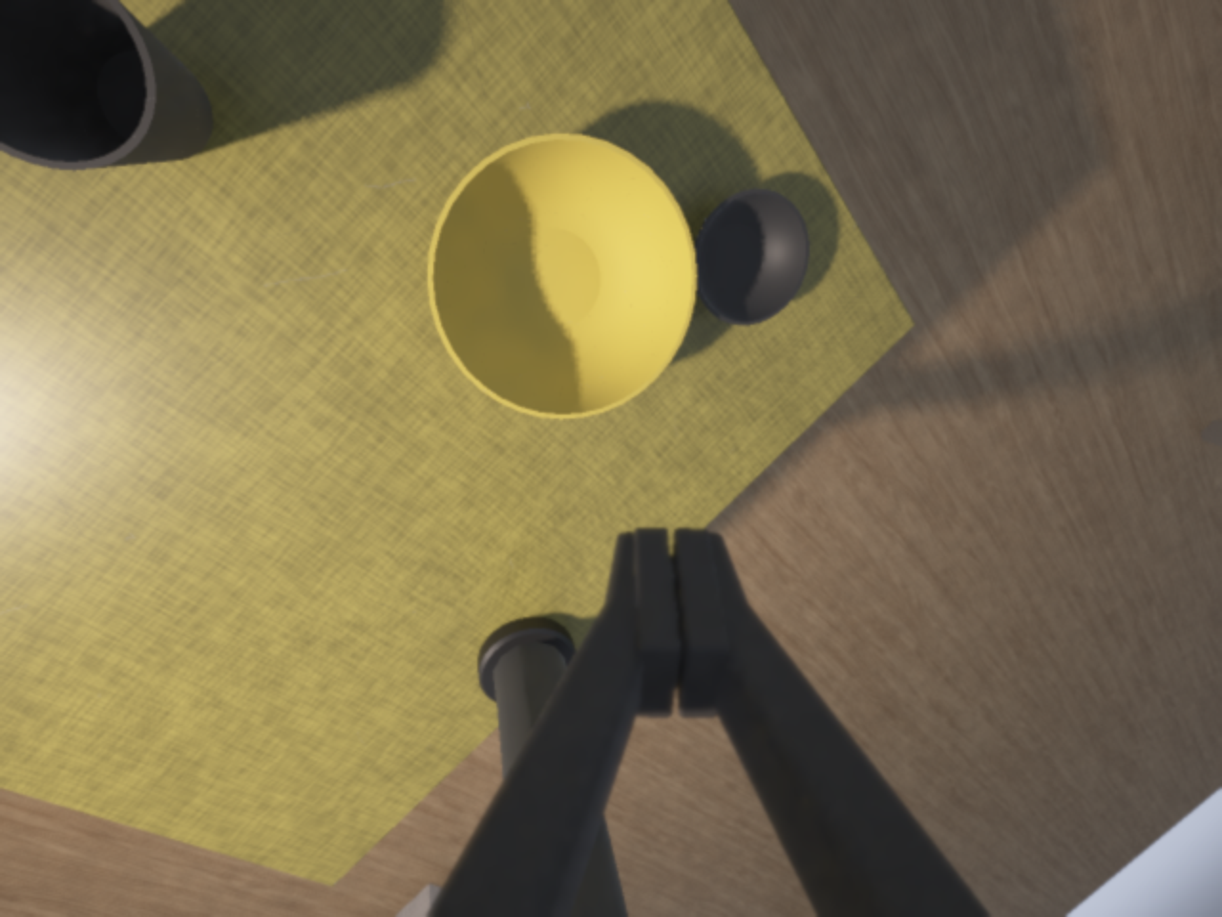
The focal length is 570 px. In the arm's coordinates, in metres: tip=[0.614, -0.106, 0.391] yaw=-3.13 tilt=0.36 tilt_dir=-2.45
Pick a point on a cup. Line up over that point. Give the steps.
Cup: at (94, 88)
Going straight down, the gripper lands at: (498, 310)
Gap right in the image ≈ -0.204 m
Gap up in the image ≈ 0.120 m
Image right, in the arm's axes = (cos(yaw), sin(yaw)) = (cos(-3.13), sin(-3.13)) = (-1.000, -0.012)
Image up, in the arm's axes = (-sin(yaw), cos(yaw)) = (0.012, -1.000)
Move = gap right · image right + gap up · image up = -0.204 · (-1.000, -0.012) + 0.120 · (0.012, -1.000) = (0.205, -0.118) m
Target = tip + move = (0.614, -0.106) + (0.205, -0.118) = (0.819, -0.224) m
Distance to move = √(0.205² + (-0.118)²) = 0.237 m
Lined up before the move (within 0.02 m)? 0.237 ≥ 0.02, so no
